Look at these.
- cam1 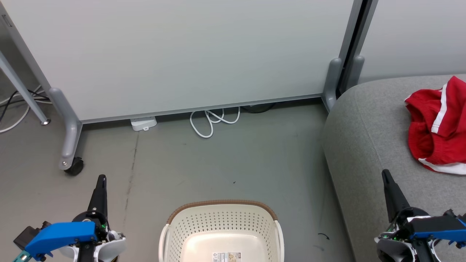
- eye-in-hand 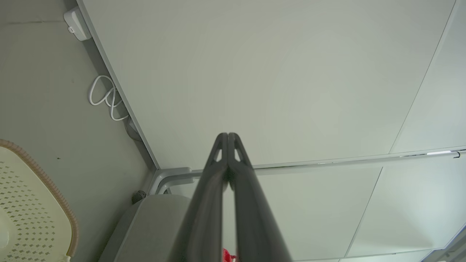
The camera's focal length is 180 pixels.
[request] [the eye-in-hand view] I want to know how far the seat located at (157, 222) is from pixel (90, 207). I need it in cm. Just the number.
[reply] 22.6
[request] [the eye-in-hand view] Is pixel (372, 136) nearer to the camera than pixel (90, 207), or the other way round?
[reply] pixel (90, 207)
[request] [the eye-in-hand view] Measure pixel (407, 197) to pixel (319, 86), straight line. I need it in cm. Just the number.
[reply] 94.4
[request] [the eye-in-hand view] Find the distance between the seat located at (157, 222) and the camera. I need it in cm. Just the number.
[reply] 60.0
